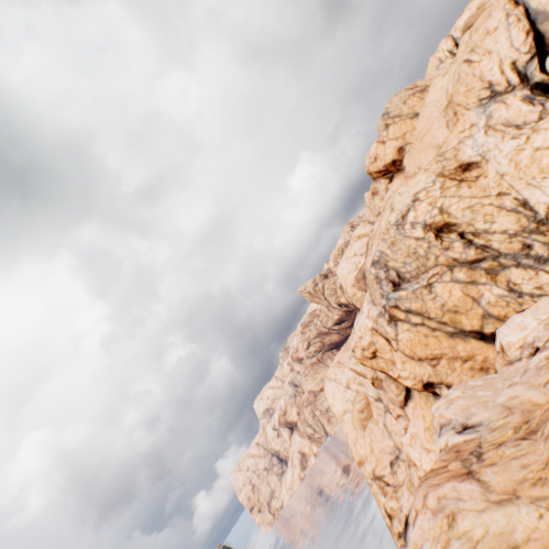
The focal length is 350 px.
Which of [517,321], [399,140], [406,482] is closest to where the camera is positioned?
[517,321]

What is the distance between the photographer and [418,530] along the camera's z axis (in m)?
14.4

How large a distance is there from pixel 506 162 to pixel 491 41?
10.7 meters

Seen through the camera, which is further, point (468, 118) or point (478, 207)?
point (468, 118)

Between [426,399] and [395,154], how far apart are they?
32.7 meters

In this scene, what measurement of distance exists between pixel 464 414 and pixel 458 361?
50.3 ft

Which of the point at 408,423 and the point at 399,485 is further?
the point at 399,485

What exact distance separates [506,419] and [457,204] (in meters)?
19.9

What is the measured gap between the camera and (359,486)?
83.1 metres

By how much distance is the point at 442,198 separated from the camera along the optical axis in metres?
31.6

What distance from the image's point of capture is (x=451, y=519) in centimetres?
1296

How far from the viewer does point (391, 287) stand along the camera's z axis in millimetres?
34473

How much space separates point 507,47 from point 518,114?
5593 mm

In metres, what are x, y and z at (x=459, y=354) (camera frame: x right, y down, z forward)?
(15.92, 6.76, 32.39)

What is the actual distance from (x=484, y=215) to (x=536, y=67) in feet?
40.2

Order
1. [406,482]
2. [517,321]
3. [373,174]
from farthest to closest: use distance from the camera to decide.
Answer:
[373,174]
[406,482]
[517,321]

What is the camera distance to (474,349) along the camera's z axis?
31386 mm

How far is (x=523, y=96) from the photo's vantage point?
30.0m

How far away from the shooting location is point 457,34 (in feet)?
189

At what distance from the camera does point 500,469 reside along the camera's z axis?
13767 mm

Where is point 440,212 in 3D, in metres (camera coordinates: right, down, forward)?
(14.27, -5.45, 31.35)

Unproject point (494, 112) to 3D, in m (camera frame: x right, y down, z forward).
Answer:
(19.26, -14.32, 31.77)

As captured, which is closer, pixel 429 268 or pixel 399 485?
pixel 429 268
